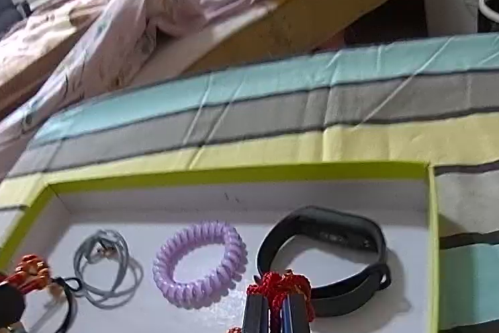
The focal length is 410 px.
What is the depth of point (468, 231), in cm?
19.5
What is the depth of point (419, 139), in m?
0.252
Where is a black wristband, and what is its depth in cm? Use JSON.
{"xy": [320, 223], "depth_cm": 20.8}
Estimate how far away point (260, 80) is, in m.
0.355
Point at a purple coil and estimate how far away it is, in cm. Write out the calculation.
Pixel: (193, 293)
Edges: (158, 287), (241, 238)
Size in pixels = √((241 − 158)² + (287 − 238)²) = 96 px
Physical size ≈ 5.4 cm
Depth = focal length × physical size / size in pixels = 410 × 5.4 / 96 = 23.1 cm
